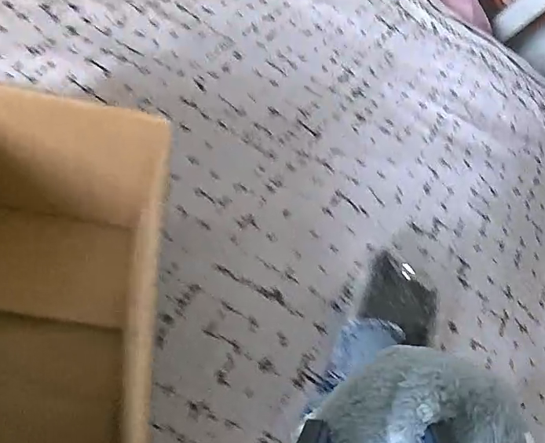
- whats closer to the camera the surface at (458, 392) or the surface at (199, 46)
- the surface at (458, 392)
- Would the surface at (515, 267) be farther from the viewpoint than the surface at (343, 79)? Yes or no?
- no
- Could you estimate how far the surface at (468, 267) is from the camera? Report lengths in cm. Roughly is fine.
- 44 centimetres
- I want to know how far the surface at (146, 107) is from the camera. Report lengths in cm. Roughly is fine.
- 43 centimetres
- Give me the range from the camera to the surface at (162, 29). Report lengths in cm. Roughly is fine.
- 49 centimetres
